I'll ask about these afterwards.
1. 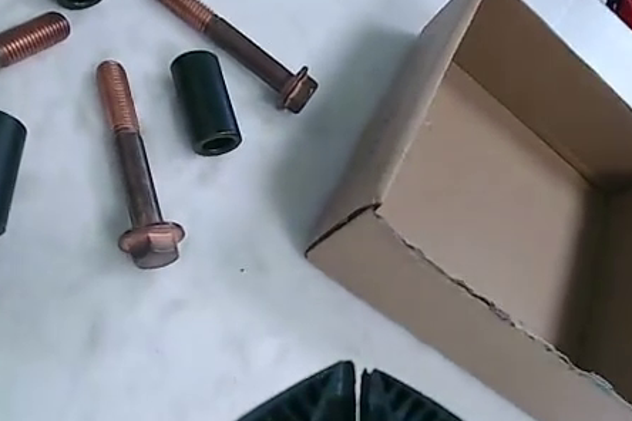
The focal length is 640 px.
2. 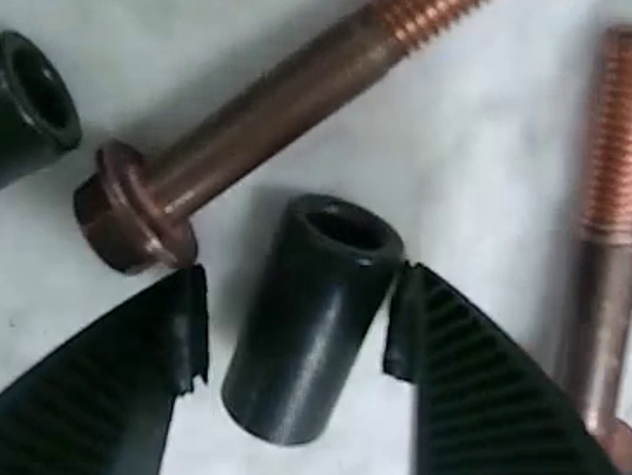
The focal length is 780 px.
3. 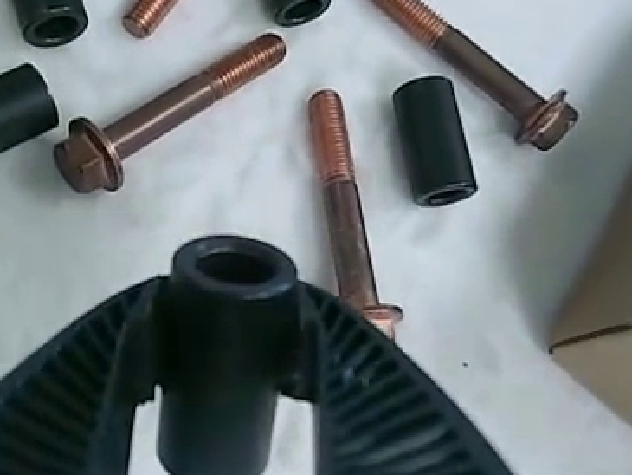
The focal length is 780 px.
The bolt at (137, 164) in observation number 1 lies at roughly 207 mm from the camera.
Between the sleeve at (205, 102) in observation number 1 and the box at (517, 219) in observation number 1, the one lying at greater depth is the box.
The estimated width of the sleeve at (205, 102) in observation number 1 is 16 mm.
